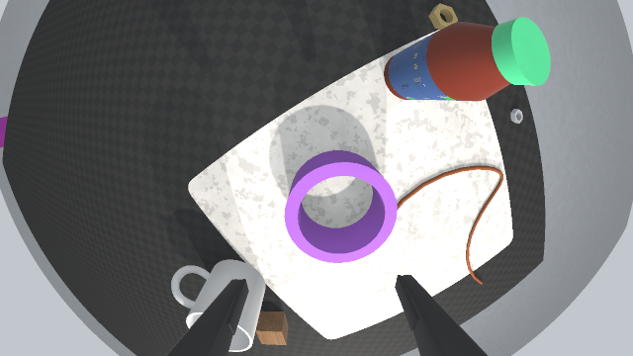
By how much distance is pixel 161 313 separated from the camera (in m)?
0.317

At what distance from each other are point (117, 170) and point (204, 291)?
0.198 meters

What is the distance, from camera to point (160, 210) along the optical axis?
0.807ft

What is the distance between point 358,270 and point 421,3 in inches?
12.56

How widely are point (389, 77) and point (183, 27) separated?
8.63 inches

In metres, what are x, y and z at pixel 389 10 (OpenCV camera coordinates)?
(0.072, -0.167, 0.179)

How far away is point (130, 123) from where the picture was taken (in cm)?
21.1

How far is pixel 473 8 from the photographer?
171 mm

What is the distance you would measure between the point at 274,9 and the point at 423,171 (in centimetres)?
22.8

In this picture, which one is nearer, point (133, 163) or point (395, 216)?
point (395, 216)

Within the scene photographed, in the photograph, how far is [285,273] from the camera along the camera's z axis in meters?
0.273

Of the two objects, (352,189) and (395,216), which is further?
(352,189)

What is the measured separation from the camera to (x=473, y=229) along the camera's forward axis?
25.2 cm

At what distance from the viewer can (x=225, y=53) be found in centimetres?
19.3

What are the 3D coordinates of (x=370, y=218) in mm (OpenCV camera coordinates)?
(55, 41, 230)

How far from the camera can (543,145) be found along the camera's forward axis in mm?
945

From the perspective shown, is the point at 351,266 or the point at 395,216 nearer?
the point at 395,216
